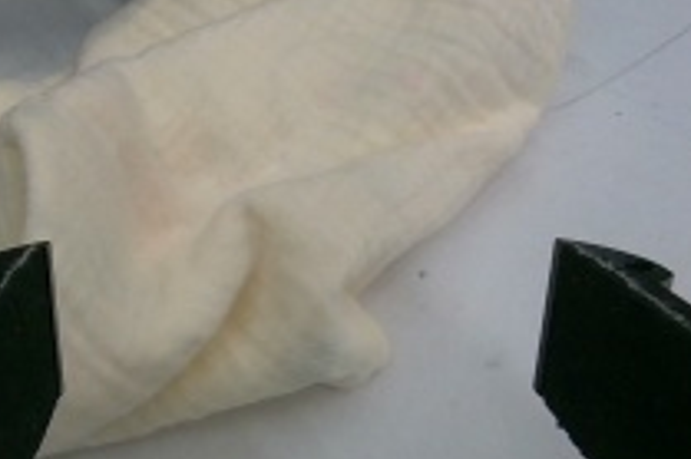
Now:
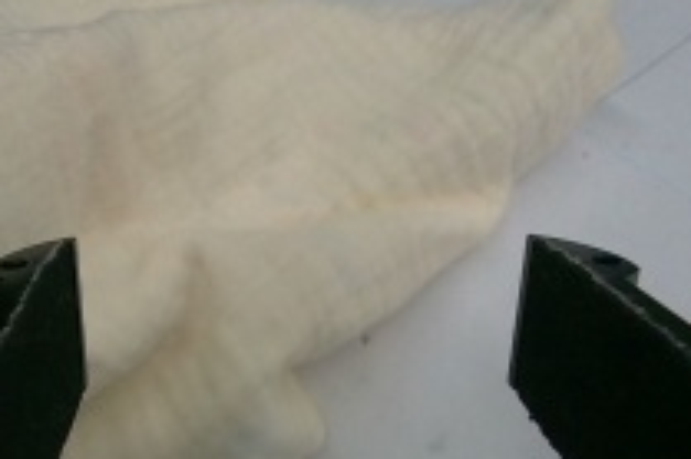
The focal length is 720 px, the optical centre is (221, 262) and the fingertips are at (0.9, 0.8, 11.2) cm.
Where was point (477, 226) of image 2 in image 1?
[492, 151]
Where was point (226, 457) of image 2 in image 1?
[308, 372]
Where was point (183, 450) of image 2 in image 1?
[269, 374]
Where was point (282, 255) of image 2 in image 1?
[320, 202]
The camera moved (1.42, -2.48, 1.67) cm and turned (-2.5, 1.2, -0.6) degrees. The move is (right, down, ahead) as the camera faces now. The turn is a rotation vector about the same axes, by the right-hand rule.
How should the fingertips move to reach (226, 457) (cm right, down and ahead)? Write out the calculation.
In image 1: (308, 372)
Lens distortion: small
With the camera's turn undone = (308, 372) rotated by (2.5, -1.2, 0.6) degrees = (291, 341)
Parallax in y = 341 - 457 = -116 px
Pixels from centre = 341 - 262 = 79 px
Depth = (focal length * move down - pixels from centre * move ahead) / parallax = (720 * (-2.48) - 79 * 1.67) / (-116) = (-1785.6 - 131.93) / (-116) = -1917.53 / (-116) = 16.5 cm
Right of the camera = (x - centre x) * depth / focal length = (226 - 221) * 16.5 / 720 = 0.1 cm
Down from the camera = (y - centre y) * depth / focal length = (457 - 262) * 16.5 / 720 = 4.5 cm
From the fingertips = (right, down, depth) - fingertips = (0.1, 4.5, 16.5) - (0.9, 0.8, 11.2) = (-0.8, 3.7, 5.3) cm
If I closed now, would that point be between the fingertips? no
